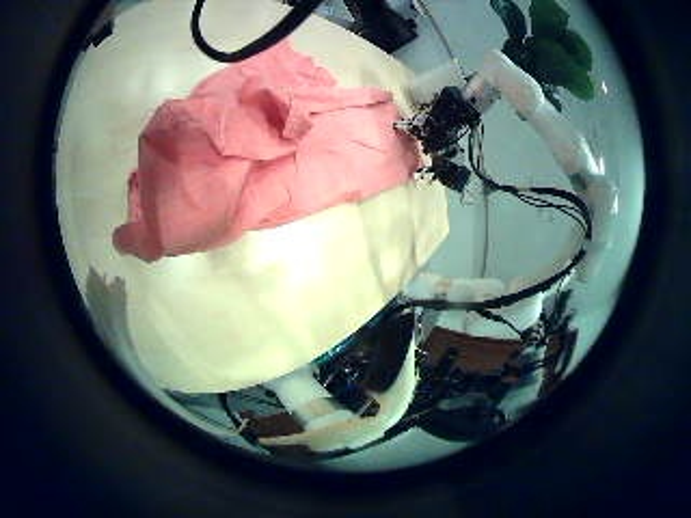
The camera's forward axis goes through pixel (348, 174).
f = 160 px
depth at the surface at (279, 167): 19.6 centimetres
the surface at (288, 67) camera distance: 24.1 centimetres
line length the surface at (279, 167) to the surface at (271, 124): 5.4 centimetres
